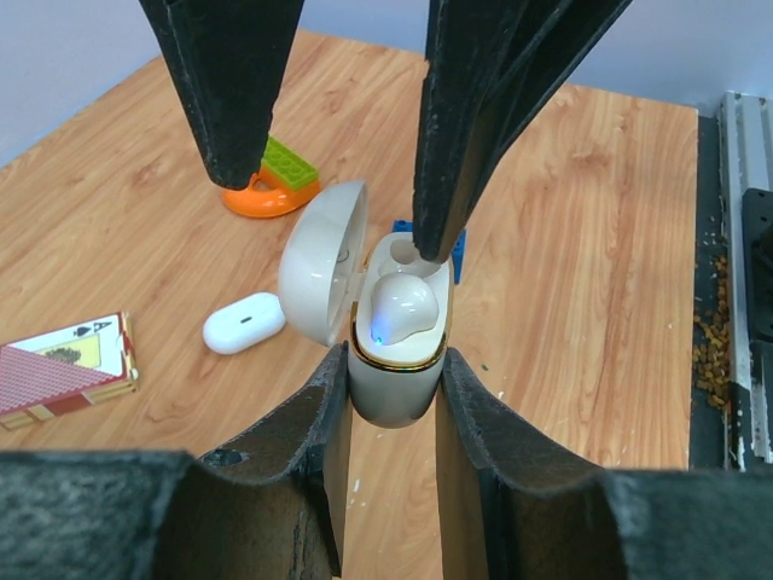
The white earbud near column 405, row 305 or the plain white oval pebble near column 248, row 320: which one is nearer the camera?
white earbud
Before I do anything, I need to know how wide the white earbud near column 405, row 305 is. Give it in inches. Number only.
0.6
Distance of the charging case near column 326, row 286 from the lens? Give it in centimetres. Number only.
10.3
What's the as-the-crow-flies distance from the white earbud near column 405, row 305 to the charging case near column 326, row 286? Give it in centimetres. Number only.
1.8
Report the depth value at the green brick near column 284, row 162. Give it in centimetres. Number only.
52.0
